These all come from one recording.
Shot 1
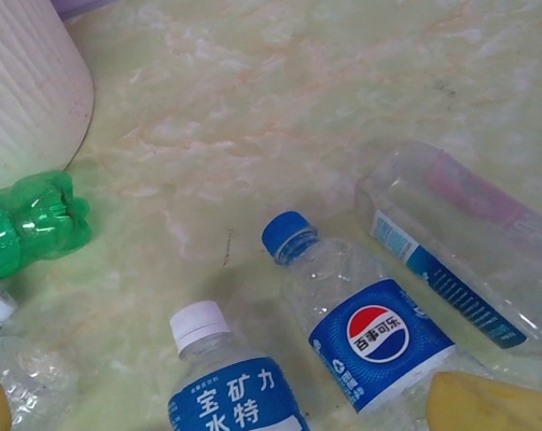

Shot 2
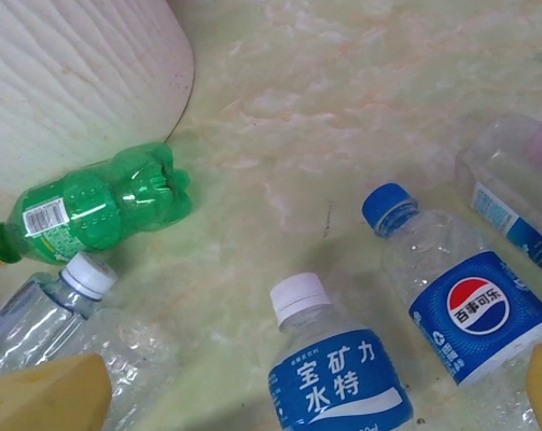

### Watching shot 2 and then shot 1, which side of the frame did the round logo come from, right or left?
right

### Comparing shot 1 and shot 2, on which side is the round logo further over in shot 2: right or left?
right

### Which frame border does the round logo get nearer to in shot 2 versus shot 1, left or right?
right

